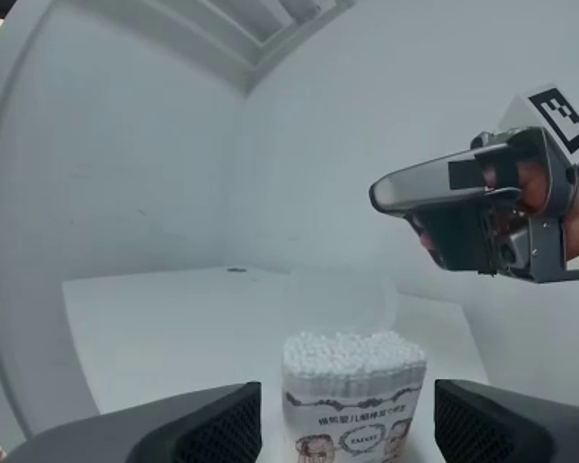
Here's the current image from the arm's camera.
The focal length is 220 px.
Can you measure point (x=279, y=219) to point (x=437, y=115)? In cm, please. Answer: 65.4 cm
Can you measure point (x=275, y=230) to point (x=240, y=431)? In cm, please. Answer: 84.1 cm
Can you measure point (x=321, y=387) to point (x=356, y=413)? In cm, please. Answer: 2.1 cm
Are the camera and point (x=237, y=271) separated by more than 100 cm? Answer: No
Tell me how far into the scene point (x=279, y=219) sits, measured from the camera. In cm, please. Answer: 88.4 cm
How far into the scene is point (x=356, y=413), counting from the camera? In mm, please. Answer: 68 mm
